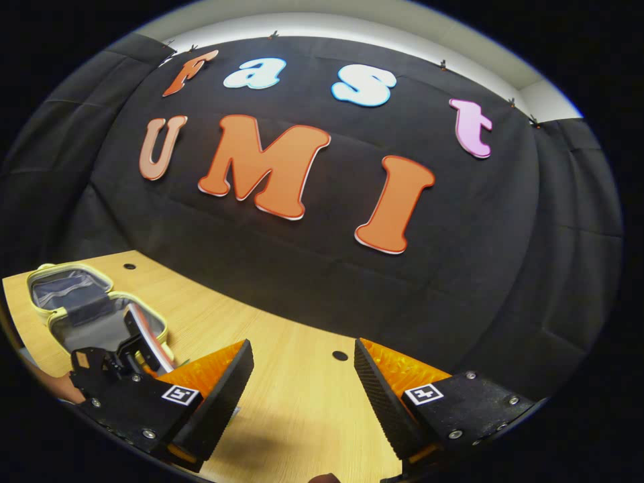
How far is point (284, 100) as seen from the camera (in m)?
0.522

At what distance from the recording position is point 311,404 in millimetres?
343

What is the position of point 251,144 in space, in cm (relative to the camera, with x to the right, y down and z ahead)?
(-19.8, -32.3, 54.6)

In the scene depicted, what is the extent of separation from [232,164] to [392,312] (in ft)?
2.315

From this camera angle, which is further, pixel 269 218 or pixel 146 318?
pixel 269 218

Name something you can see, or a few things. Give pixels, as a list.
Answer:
- open suitcase (71, 302)

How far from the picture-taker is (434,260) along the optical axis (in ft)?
1.912

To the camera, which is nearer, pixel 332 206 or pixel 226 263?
pixel 332 206

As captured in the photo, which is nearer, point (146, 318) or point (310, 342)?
point (146, 318)

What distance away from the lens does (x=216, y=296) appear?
65.5 cm

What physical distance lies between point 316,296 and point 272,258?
183mm

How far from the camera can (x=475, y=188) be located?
1.750 feet

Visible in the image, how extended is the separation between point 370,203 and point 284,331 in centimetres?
49.4

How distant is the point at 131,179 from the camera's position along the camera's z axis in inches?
23.16

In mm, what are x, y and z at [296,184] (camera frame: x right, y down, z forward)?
(-67, -176, 562)

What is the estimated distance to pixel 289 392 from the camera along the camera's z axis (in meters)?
0.366

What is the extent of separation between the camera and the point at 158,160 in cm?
56.4

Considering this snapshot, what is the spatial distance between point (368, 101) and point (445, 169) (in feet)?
1.055
